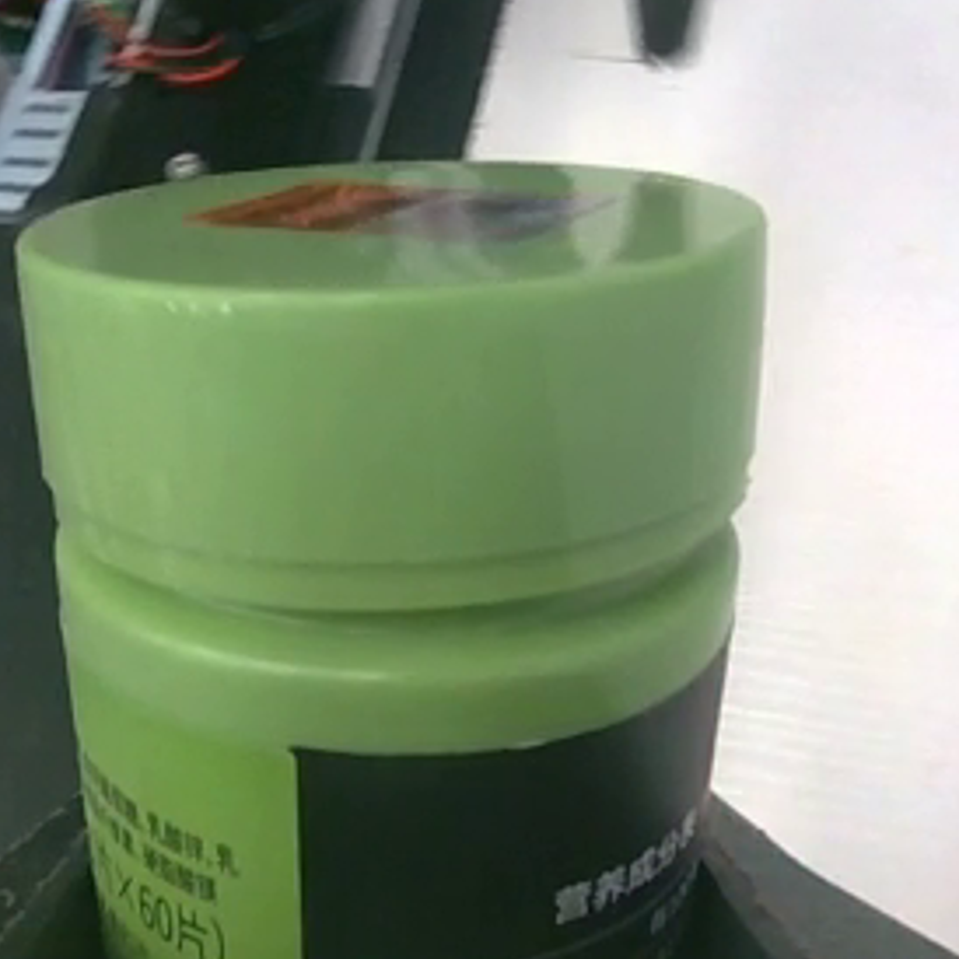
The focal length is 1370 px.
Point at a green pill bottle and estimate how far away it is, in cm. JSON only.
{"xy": [400, 428], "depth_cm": 7.5}
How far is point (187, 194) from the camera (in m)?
0.10
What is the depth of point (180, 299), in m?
0.07
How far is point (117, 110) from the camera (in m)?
0.46
